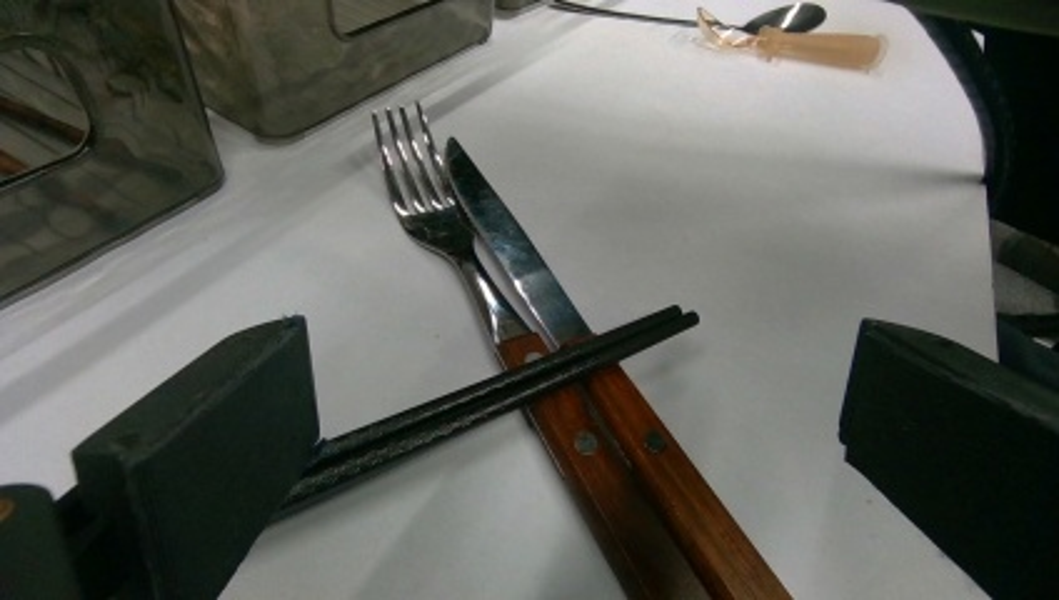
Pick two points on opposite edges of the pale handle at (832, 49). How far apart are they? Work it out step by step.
Real size ≈ 8.5 cm
Edge pixels: (755, 43), (882, 54)
Size in the image = sqrt((882 - 755)^2 + (54 - 43)^2) = 127 px
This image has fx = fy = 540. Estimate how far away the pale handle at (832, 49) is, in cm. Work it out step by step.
Distance from the camera = focal length * real size / size in the image = 540 * 8.5 / 127 = 36.1 cm
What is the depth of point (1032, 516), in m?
0.061
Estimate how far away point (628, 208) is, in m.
0.219
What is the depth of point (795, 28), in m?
0.345
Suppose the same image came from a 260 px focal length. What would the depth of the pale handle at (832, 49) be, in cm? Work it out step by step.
Distance from the camera = focal length * real size / size in the image = 260 * 8.5 / 127 = 17.4 cm
